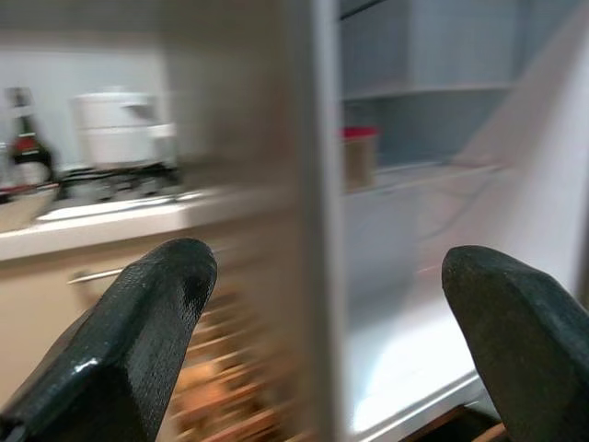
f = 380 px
How far is the blurred dark bottle seen at (25,147) from where the picture was taken? Report lengths in centimeters. Roughly is fine. Use a full sentence. -> The range from the camera to the blurred dark bottle seen at (25,147) is 84 cm.
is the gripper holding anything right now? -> no, its two black fingers are open with nothing between them.
Distance of the point at (11,226) from camera < 40 cm? Return a boolean. -> false
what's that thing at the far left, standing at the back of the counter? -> it looks like a dark bottle with some red on it.
depth check: the white pot-like appliance seen at (115,126) beyond the point at (138,405)? Return a boolean. -> true
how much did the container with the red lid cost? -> can't tell from a photo
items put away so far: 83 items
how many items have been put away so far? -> 83 items
